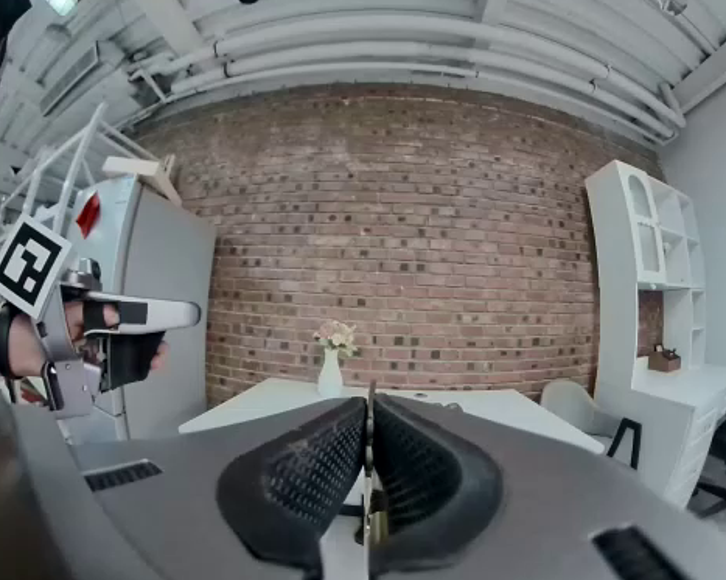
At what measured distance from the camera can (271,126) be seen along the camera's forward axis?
4.215 feet

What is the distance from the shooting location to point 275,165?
1.254 metres

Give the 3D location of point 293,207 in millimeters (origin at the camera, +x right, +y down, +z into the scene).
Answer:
(-389, -454, 1222)

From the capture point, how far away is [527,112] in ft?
3.823

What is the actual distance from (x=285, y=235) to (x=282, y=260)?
0.453ft

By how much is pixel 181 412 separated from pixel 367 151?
1703mm

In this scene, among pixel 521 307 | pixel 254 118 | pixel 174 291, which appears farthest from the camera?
pixel 254 118

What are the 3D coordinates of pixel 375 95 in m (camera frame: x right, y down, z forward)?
(0.078, -1.269, 1.252)

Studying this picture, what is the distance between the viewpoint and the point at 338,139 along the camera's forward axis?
1238 millimetres

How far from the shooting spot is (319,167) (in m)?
1.230

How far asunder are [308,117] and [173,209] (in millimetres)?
997

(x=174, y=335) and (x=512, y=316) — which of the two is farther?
(x=512, y=316)

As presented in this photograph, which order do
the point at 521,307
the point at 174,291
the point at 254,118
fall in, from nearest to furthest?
the point at 174,291
the point at 521,307
the point at 254,118

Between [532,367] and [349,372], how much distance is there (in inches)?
38.24

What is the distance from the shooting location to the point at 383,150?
1211 millimetres

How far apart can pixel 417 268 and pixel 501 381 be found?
0.738 metres

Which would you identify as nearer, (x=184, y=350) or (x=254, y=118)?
(x=184, y=350)

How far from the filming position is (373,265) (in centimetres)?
116.4

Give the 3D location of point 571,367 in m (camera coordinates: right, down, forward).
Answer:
(1.176, 0.456, 1.035)

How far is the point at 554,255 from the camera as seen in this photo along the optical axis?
1091 millimetres

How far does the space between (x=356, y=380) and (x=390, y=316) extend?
360 mm

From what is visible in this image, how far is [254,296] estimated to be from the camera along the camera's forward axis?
3.942 feet

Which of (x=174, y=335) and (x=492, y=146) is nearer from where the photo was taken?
(x=174, y=335)
